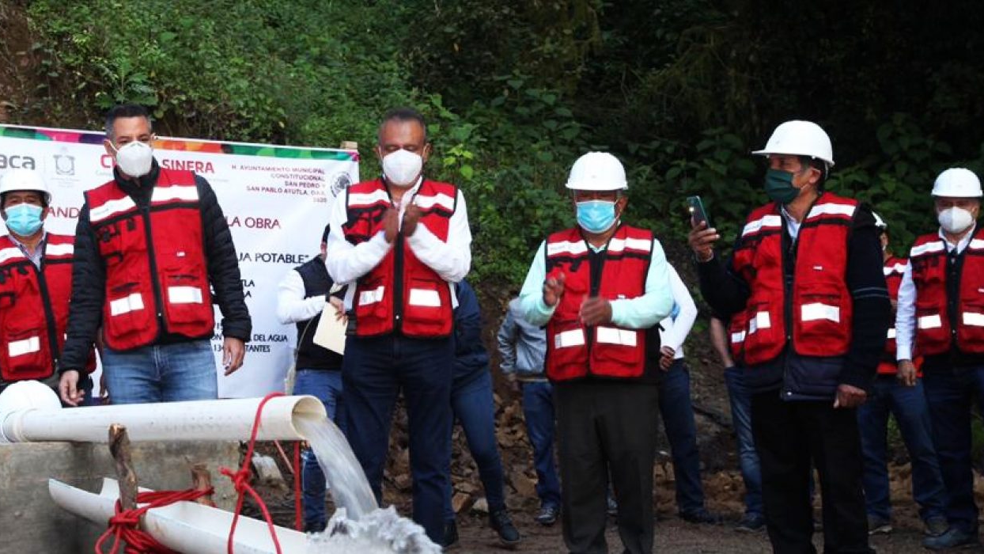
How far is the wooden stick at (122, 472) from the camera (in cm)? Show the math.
Edges: (116, 423), (130, 510)
Physical size ≈ 23.4 cm
Size in the image = √((130 - 116)² + (510 - 423)²) = 88 px
Focal length ≈ 1520 px
Distance = focal length × physical size / size in the image = 1520 × 23.4 / 88 = 404.2 cm
